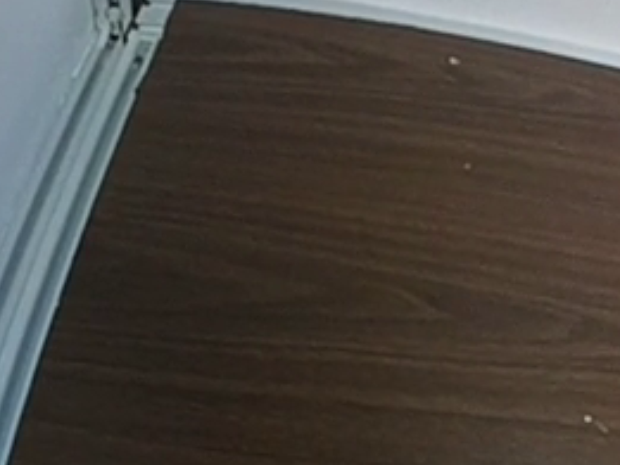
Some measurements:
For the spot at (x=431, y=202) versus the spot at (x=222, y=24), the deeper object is the spot at (x=222, y=24).
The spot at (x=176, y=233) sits forty-three centimetres from the camera.
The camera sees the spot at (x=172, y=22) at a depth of fifty-four centimetres.
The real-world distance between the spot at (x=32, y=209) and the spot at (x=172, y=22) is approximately eighteen centimetres.
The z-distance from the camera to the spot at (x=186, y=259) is forty-two centimetres.
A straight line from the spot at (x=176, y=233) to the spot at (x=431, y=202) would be fourteen centimetres long.
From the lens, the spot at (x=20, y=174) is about forty-seven centimetres away.
